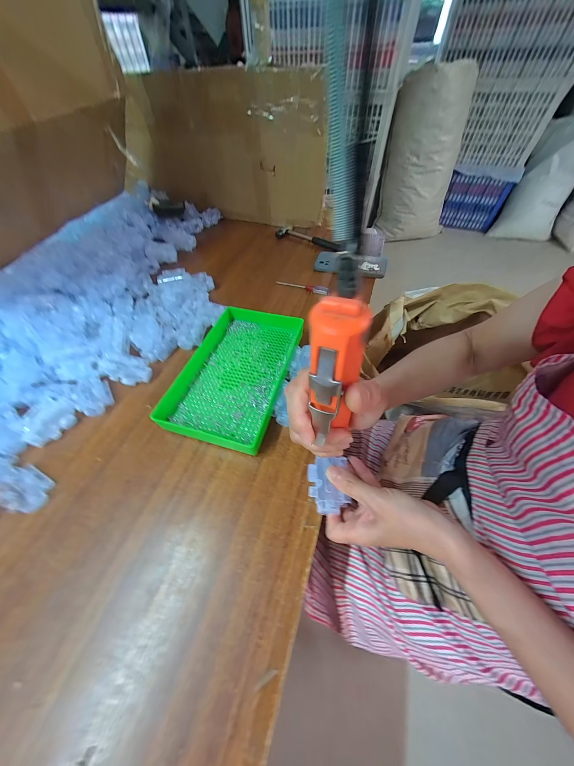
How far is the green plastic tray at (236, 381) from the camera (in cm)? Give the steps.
Edge pixels: (251, 310), (202, 441)
Physical span ≈ 22.7 cm
Span in the image = √((251 - 202)² + (441 - 310)²) = 140 px
Focal length ≈ 250 px
Depth = focal length · physical span / span in the image = 250 · 22.7 / 140 = 40.5 cm
